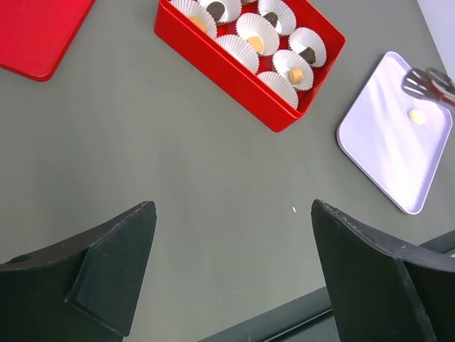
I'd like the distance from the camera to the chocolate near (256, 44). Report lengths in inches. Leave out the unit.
17.6
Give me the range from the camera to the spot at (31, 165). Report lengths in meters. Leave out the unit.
0.300
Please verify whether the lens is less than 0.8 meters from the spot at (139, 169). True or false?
true
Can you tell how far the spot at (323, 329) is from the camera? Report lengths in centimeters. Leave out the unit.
38.4
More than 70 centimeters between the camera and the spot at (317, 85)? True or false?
false
